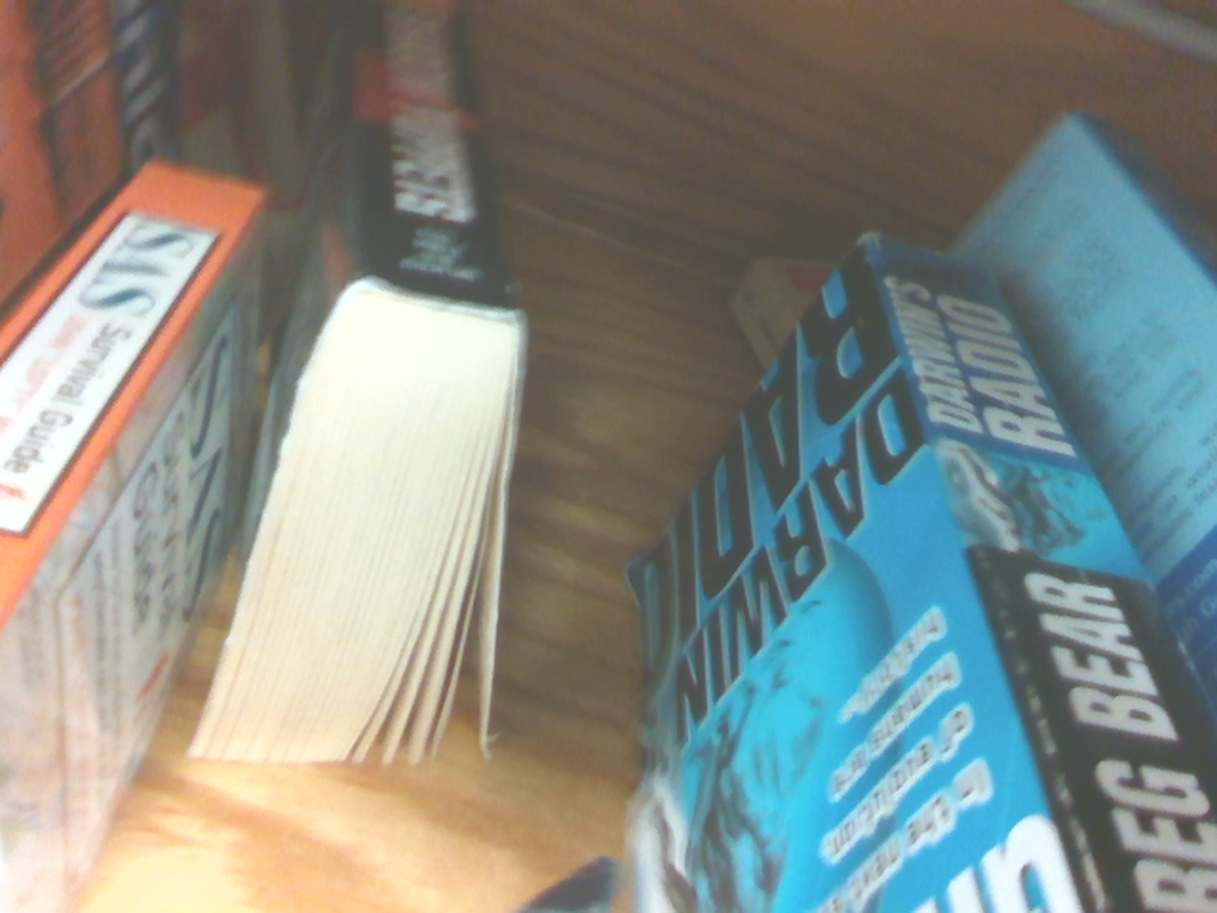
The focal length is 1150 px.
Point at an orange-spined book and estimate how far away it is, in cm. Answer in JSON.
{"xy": [128, 347], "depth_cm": 16.4}
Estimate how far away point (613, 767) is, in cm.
23.3
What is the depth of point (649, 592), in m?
0.263
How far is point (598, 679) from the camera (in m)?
0.249
